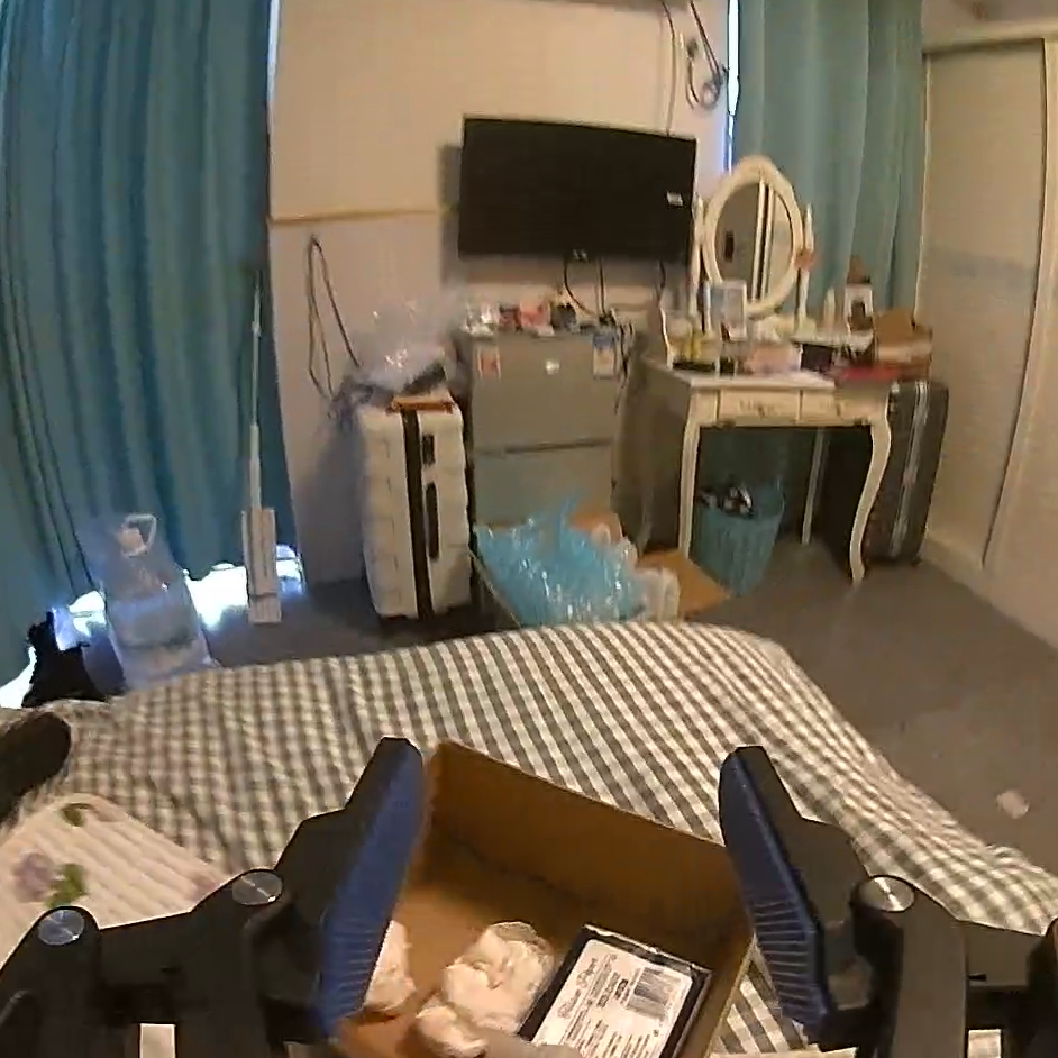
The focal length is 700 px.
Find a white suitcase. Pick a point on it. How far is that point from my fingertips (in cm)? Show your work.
Where the fingertips would meet: pixel (578, 768), depth ≈ 12.9 cm
White suitcase: pixel (415, 464), depth ≈ 169.4 cm
Forward = object depth - fingertip depth = 169.4 - 12.9 = 156.5 cm
Right of the fingertips ≈ -39.5 cm
Down from the fingertips ≈ -31.8 cm
Total distance = √(forward² + right² + down²) = √(156.5² + (-39.5)² + (-31.8)²) = 164.5 cm
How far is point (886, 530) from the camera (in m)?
2.274
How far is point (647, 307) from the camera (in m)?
2.089
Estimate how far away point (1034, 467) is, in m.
1.895
